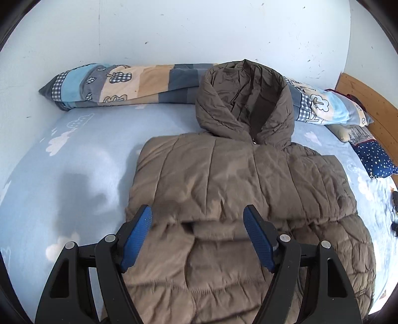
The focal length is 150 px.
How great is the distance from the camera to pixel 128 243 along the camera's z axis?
71 mm

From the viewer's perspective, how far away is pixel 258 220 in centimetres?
8.9

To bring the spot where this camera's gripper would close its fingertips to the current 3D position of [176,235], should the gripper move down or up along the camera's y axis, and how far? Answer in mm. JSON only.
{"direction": "down", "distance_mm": 53}

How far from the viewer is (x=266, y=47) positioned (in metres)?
0.71

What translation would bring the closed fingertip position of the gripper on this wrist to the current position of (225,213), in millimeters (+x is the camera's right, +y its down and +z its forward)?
(34, 21, 45)

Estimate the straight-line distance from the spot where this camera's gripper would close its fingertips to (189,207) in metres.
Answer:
0.05

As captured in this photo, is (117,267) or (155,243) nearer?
(117,267)

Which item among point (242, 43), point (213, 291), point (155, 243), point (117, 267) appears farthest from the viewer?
point (242, 43)

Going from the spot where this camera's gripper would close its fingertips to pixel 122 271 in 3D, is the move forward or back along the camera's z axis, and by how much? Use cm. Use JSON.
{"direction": "back", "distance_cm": 7.4}

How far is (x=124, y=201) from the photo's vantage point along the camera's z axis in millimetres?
249

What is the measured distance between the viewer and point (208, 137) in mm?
285

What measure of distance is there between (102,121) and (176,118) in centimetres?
27.0

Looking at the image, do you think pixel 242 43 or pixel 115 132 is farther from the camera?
pixel 242 43

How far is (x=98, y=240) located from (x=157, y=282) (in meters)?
0.13

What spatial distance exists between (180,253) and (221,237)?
5.4 cm

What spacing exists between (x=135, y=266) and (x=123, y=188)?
0.16 metres

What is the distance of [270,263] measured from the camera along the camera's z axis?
60 millimetres

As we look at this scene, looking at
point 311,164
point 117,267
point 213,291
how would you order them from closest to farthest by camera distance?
point 117,267 → point 213,291 → point 311,164

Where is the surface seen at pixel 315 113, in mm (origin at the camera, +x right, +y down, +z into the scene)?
(536, -242, 513)

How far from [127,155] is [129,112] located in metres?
0.26

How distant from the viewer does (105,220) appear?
0.711 feet

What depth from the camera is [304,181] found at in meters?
0.21

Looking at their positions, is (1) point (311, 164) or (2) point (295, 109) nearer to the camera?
(1) point (311, 164)

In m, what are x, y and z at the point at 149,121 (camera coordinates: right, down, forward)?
(-0.152, -0.141, 0.454)

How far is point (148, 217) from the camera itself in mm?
108

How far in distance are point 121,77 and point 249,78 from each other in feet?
1.54

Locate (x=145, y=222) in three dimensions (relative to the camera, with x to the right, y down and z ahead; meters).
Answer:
(-0.037, 0.039, 0.100)
